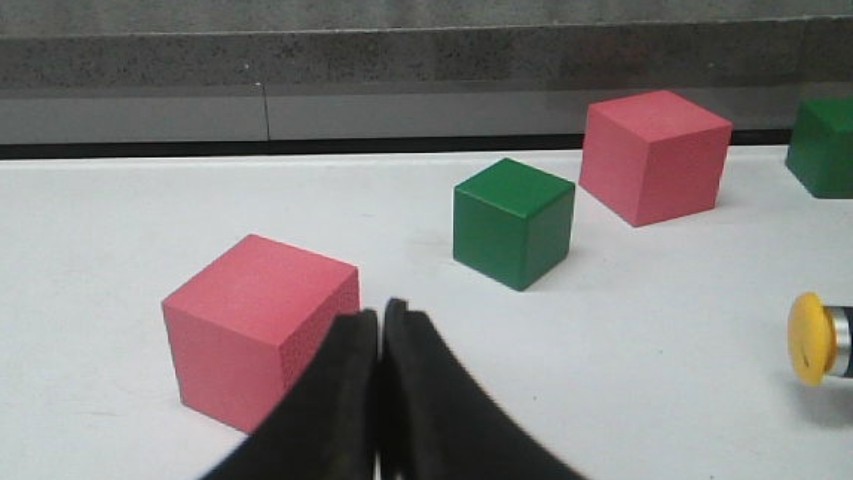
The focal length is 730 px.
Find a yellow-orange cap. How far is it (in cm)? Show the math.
Position in the image: (812, 336)
Edge pixels: (812, 293), (812, 384)
Size in pixels = 384 − 293 = 91 px
Physical size ≈ 3.7 cm
Distance = focal length × physical size / size in pixels = 730 × 3.7 / 91 = 29.7 cm
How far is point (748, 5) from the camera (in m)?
0.518
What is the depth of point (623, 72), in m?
0.513
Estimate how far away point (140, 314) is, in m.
0.401
